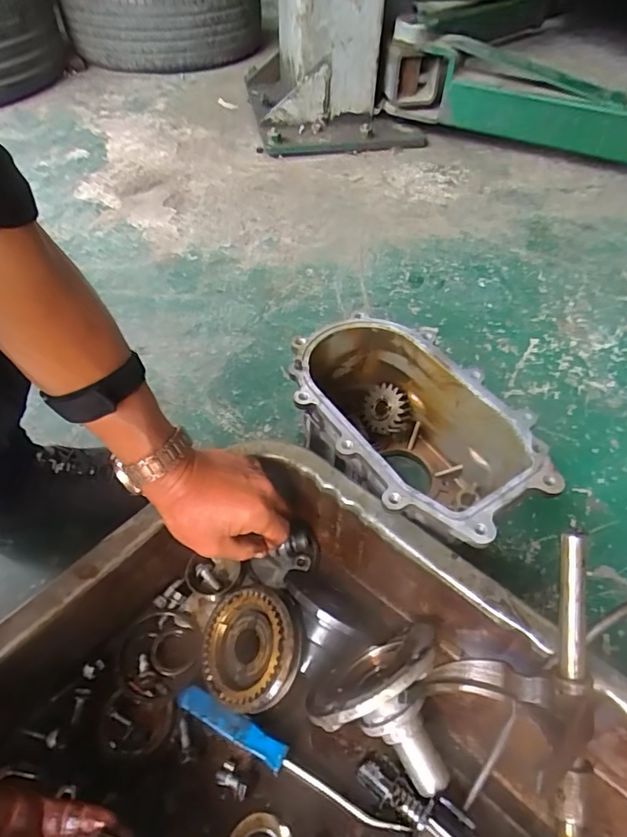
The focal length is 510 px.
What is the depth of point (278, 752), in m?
0.379
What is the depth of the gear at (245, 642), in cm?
41.2
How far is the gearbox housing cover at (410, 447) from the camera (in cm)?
51.6
